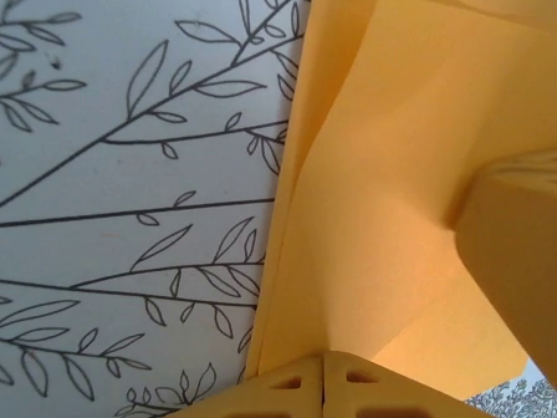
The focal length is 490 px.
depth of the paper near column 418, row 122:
7.7 cm
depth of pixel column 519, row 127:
8.9 cm
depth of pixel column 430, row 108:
7.6 cm
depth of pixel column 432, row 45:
7.1 cm
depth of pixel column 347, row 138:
7.2 cm
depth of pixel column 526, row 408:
15.9 cm
